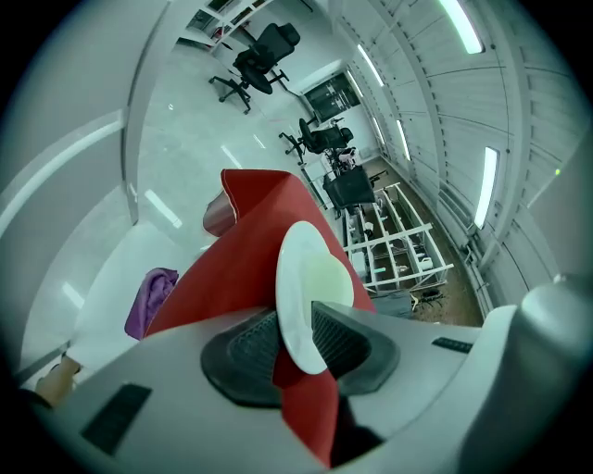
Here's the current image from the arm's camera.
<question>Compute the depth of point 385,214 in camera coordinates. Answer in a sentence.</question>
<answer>It's roughly 344 centimetres from the lens.</answer>
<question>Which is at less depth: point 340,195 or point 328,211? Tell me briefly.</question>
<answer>Point 340,195, it seems.</answer>
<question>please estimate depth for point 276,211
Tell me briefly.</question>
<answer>About 14 centimetres from the camera.</answer>
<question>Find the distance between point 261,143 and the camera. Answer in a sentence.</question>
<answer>I'd estimate 155 centimetres.</answer>
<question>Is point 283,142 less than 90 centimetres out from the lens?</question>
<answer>no</answer>
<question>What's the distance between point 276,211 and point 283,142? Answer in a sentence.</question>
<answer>The distance is about 255 centimetres.</answer>
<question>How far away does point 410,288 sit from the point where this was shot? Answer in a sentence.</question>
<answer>It's 210 centimetres away.</answer>
